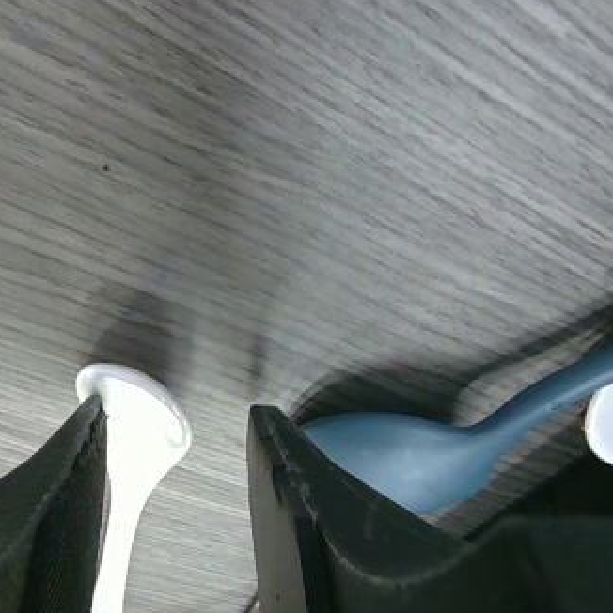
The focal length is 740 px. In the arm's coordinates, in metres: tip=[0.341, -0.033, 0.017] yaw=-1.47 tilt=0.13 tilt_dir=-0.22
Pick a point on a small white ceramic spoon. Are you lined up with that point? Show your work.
Small white ceramic spoon: at (149, 433)
Spot straight below the gripper: (182, 405)
Error right in the picture ≈ -0.007 m
Error up in the picture ≈ -0.008 m
Picture right, in the arm's axes = (cos(yaw), sin(yaw)) = (cos(-1.47), sin(-1.47)) = (0.101, -0.995)
Picture up, in the arm's axes = (-sin(yaw), cos(yaw)) = (0.995, 0.101)
Move = error right * picture right + error up * picture up = -0.007 * (0.101, -0.995) + (-0.008) * (0.995, 0.101) = (-0.009, 0.006) m
Goal = tip + move = (0.341, -0.033) + (-0.009, 0.006) = (0.332, -0.027) m
Distance to move = sqrt((-0.009)^2 + 0.006^2) = 0.011 m
Lined up (within 0.02 m)? 0.011 < 0.02, so yes
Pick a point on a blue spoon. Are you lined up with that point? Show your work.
Blue spoon: at (425, 465)
Spot straight below the gripper: (182, 405)
Error right in the picture ≈ 0.049 m
Error up in the picture ≈ -0.005 m
Picture right, in the arm's axes = (cos(yaw), sin(yaw)) = (cos(-1.47), sin(-1.47)) = (0.101, -0.995)
Picture up, in the arm's axes = (-sin(yaw), cos(yaw)) = (0.995, 0.101)
Move = error right * picture right + error up * picture up = 0.049 * (0.101, -0.995) + (-0.005) * (0.995, 0.101) = (0.000, -0.049) m
Goal = tip + move = (0.341, -0.033) + (0.000, -0.049) = (0.341, -0.082) m
Distance to move = sqrt(0.000^2 + (-0.049)^2) = 0.049 m
Lined up (within 0.02 m)? 0.049 >= 0.02, so no
